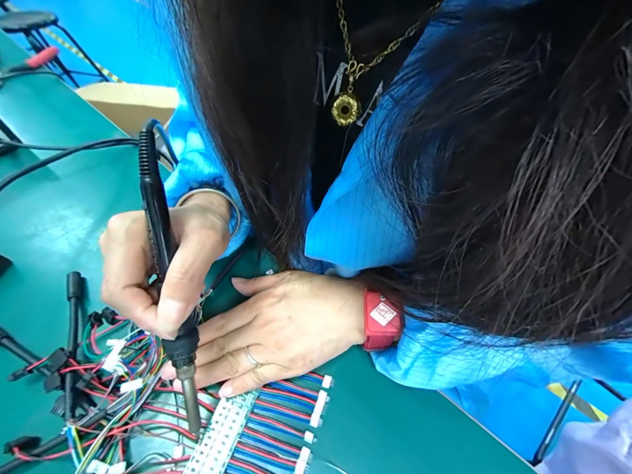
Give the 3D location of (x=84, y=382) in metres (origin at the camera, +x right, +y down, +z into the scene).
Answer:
(-0.174, 0.109, 0.201)

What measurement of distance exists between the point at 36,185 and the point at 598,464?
93.9 cm

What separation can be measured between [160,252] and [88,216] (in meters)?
0.260

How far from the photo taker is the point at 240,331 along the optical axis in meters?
0.224

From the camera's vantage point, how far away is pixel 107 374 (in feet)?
0.726

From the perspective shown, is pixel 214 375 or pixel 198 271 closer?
pixel 198 271

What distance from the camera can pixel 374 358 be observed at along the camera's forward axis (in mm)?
228

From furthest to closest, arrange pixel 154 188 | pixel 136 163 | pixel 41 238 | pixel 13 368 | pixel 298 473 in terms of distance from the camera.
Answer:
1. pixel 136 163
2. pixel 41 238
3. pixel 13 368
4. pixel 298 473
5. pixel 154 188

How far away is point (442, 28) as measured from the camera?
111 mm

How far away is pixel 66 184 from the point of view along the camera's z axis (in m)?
0.369

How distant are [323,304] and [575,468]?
0.591 metres

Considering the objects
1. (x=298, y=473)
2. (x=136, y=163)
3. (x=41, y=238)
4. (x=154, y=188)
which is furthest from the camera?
(x=136, y=163)

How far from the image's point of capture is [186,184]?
0.234 meters

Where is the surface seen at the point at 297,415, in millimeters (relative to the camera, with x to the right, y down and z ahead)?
(-14, 140, 211)

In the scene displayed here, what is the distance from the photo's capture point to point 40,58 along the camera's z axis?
58.7 cm

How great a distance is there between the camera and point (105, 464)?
18.7cm

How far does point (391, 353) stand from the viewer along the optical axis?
21.2 cm

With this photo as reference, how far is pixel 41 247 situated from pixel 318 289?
12.69 inches

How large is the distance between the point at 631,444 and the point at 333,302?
22.19 inches

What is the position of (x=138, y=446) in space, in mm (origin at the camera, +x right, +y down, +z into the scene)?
(-130, 154, 197)

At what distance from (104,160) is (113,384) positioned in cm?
33.2

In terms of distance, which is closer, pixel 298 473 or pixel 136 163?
pixel 298 473
